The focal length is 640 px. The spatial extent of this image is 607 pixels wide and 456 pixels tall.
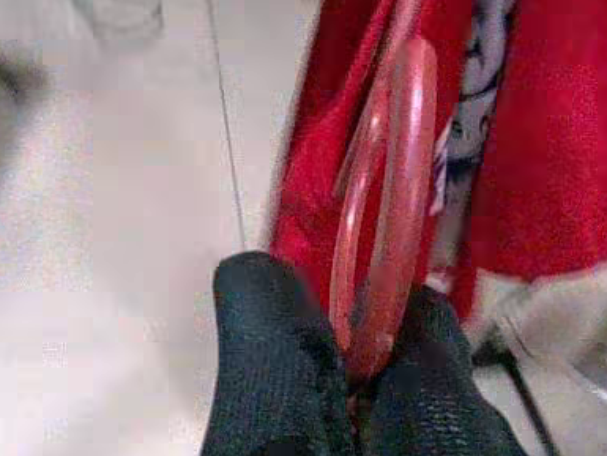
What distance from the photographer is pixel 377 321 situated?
71 mm

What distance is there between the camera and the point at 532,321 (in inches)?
19.91

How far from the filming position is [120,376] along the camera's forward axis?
2.786ft

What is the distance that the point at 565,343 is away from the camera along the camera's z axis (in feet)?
1.60

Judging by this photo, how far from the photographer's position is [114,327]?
0.89 metres

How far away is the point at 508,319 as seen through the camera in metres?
0.53

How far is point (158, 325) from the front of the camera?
0.90 meters

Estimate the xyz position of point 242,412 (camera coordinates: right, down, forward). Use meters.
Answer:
(-0.006, 0.018, 0.062)

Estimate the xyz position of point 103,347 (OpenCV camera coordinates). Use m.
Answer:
(-0.278, 0.167, 0.871)

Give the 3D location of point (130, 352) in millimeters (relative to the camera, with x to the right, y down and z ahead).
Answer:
(-241, 174, 872)

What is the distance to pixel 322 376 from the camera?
6.4 cm

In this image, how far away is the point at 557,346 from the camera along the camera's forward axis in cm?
49.1
